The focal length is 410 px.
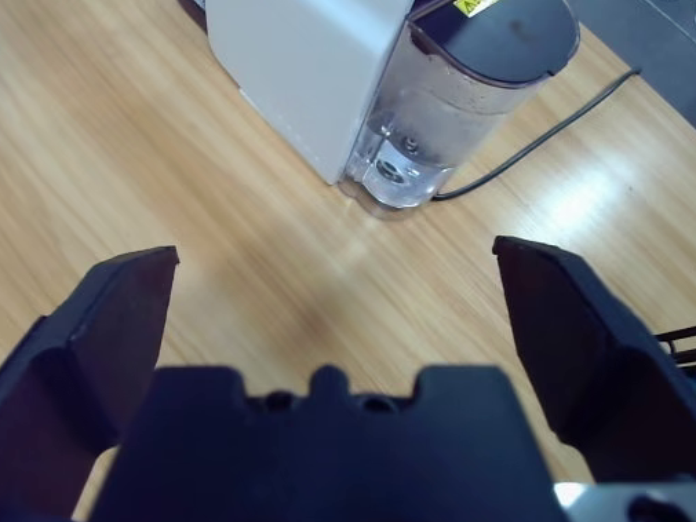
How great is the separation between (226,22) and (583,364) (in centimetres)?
35.0

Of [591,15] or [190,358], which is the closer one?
[190,358]

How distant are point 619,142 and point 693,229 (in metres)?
0.120

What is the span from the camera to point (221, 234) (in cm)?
32.1

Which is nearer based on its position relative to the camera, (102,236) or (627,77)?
(102,236)

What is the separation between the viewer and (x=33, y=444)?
0.064 metres

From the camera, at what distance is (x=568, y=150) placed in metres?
0.444

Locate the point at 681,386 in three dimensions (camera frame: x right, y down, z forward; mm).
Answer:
(53, 20, 66)

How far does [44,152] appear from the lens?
30.9 centimetres

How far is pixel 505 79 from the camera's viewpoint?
0.691ft

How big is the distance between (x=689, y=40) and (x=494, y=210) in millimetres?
2409

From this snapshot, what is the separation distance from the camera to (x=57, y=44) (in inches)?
13.58

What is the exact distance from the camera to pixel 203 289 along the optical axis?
0.991 feet

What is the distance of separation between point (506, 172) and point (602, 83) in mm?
205

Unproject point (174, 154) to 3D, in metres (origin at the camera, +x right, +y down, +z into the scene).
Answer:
(-0.144, -0.088, 0.335)

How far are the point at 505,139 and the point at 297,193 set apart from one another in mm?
228

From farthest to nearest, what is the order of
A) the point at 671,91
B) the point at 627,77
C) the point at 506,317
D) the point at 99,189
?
the point at 671,91 > the point at 627,77 > the point at 506,317 > the point at 99,189

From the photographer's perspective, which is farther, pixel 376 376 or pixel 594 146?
pixel 594 146

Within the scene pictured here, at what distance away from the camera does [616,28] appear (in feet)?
6.164

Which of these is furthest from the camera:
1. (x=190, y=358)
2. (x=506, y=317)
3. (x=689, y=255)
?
(x=689, y=255)

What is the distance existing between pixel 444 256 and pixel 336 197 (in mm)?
108

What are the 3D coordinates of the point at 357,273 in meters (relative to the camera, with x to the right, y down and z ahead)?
(0.008, 0.010, 0.338)

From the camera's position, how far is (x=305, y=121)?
12.74 inches
